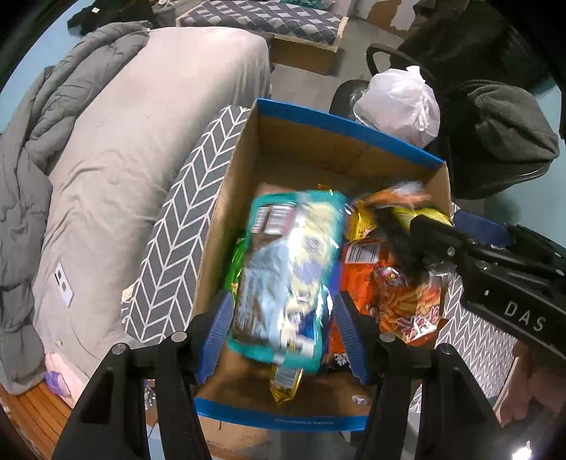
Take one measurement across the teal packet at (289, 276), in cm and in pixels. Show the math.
Real size ~ 7.5 cm
Opposite edges: (241, 269), (327, 283)
Apparent size = sqrt((327 - 241)**2 + (283 - 269)**2) = 87 px
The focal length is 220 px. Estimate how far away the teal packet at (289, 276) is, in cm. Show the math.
Depth = focal length * real size / apparent size = 220 * 7.5 / 87 = 19.0 cm
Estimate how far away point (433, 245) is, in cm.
10.3
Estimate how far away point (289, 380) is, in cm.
17.4
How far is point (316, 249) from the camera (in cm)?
17.5
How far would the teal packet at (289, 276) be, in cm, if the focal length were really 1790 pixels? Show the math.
Depth = focal length * real size / apparent size = 1790 * 7.5 / 87 = 154.3 cm
